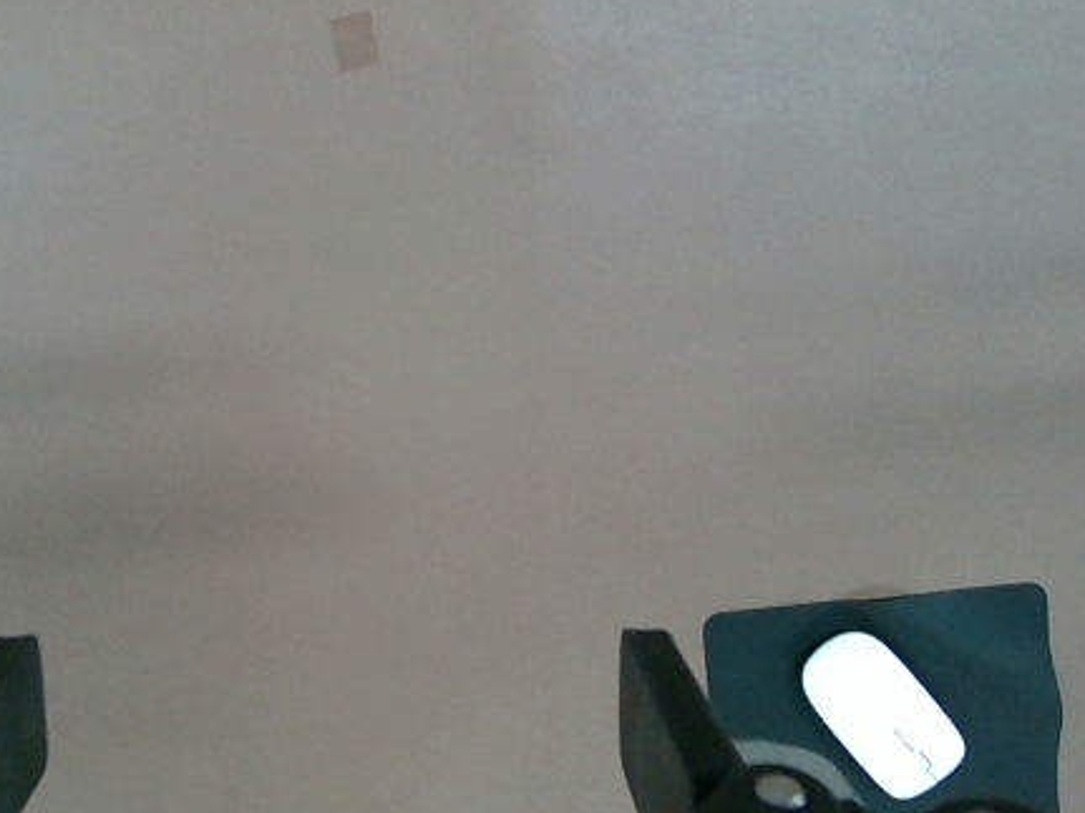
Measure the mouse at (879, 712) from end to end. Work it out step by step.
Actual span ≈ 10.7 cm
Opposite edges: (823, 645), (938, 782)
Span in pixels = √((938 - 823)² + (782 - 645)²) = 179 px
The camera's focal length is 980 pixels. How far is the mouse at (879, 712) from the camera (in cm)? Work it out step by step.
Distance = focal length × actual span / span in pixels = 980 × 10.7 / 179 = 58.6 cm
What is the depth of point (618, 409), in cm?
56.8
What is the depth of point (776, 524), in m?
0.575
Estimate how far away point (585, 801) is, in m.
0.596
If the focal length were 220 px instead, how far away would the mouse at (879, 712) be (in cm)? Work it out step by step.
Distance = focal length × actual span / span in pixels = 220 × 10.7 / 179 = 13.2 cm
